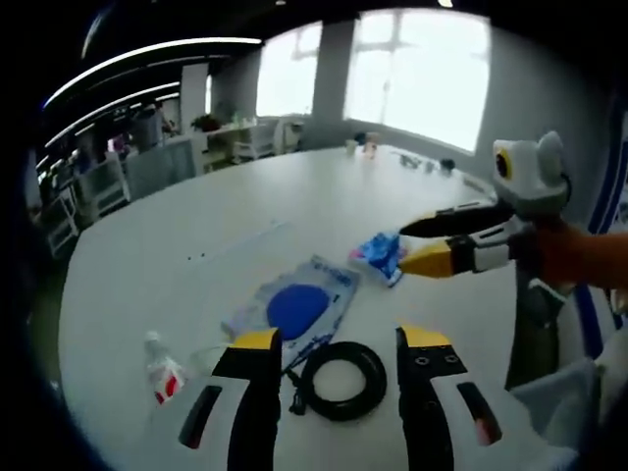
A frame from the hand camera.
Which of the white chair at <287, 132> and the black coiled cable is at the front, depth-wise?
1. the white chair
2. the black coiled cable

2.

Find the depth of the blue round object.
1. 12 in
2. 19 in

1.

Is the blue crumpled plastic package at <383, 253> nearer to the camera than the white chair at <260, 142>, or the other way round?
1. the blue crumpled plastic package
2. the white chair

1.

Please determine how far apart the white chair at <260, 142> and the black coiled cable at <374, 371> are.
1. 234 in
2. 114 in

2.

